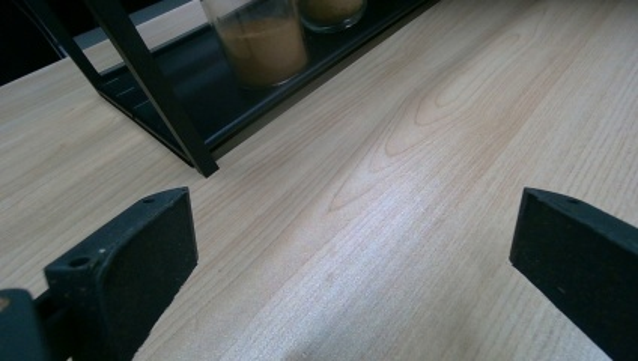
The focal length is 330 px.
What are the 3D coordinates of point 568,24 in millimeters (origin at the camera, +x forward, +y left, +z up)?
(212, -163, 103)

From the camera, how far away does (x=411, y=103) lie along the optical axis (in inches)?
7.25

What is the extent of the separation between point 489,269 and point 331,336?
0.056 meters

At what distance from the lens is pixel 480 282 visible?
0.104m

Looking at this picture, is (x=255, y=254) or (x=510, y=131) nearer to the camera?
(x=255, y=254)

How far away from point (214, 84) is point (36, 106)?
0.187 m

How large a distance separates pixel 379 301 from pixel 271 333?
37mm

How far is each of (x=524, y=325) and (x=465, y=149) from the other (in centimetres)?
7.9

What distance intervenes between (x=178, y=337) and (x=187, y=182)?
3.24 inches

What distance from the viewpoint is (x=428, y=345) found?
0.094m

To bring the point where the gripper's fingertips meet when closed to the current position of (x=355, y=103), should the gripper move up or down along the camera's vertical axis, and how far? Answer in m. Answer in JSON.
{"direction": "up", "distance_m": 0.054}

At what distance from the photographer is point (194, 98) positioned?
21.3 cm

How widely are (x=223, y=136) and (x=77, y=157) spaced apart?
0.369ft

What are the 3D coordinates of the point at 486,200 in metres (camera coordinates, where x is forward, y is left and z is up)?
(0.127, -0.065, -0.008)

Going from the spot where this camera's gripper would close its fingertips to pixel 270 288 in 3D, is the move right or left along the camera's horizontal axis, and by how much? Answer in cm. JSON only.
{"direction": "left", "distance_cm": 2.7}

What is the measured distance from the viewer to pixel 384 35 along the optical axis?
25.9cm

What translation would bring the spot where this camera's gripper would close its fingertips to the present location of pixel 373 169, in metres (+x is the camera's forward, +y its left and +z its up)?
(0.038, -0.016, 0.013)

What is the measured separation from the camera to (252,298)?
0.116 meters

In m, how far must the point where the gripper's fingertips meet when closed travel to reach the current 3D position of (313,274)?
0.029

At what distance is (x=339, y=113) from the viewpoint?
0.192m

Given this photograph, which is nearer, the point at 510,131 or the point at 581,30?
the point at 510,131

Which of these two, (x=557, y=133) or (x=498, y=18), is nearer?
(x=557, y=133)

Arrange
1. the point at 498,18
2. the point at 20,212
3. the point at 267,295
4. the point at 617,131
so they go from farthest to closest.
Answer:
the point at 498,18, the point at 20,212, the point at 617,131, the point at 267,295

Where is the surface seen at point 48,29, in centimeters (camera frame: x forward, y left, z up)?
(22.6, 18.8, 10.6)

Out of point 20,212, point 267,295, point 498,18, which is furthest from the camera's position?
point 498,18

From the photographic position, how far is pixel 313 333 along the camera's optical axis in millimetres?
103

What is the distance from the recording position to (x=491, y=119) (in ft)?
0.526
